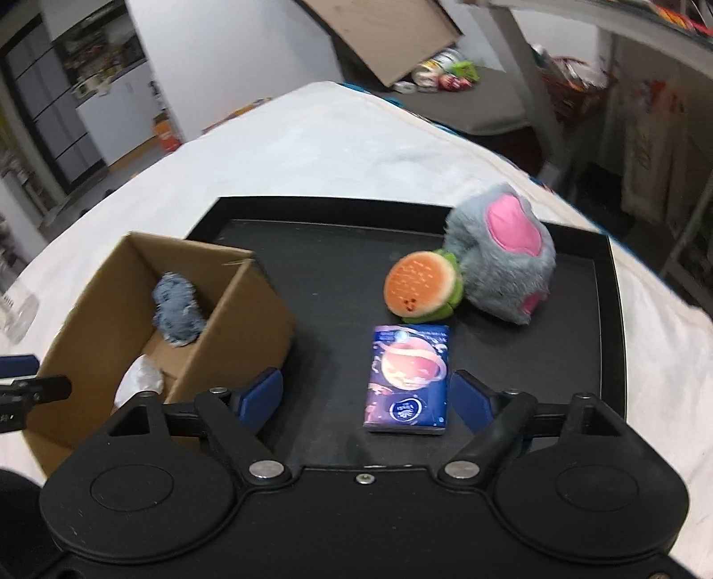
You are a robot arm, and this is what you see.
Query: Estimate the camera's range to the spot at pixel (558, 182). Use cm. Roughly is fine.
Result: ~61 centimetres
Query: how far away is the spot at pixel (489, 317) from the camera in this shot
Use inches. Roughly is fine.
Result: ~10 inches
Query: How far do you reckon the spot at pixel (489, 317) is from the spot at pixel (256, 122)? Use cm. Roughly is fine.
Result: ~62 centimetres
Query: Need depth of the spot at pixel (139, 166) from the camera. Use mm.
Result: ~1874 millimetres
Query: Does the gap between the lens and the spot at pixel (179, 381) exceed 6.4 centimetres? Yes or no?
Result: yes
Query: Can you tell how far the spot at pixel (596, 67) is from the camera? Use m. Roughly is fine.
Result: ~0.44 metres
